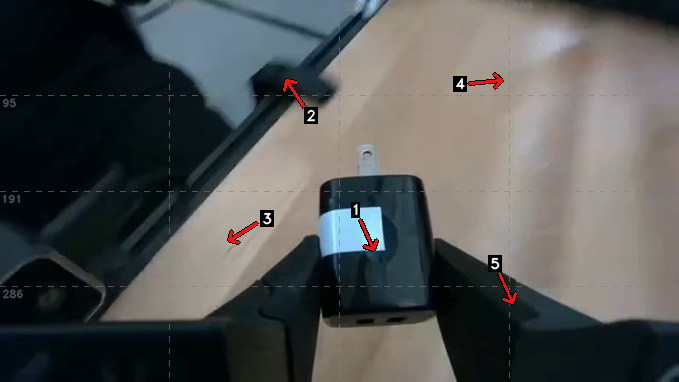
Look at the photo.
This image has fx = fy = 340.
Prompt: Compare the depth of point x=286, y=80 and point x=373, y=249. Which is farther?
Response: point x=286, y=80

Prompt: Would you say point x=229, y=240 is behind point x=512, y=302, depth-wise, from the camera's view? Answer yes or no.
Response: yes

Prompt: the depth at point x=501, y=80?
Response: 10.3 inches

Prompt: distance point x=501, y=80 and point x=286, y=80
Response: 6.4 inches

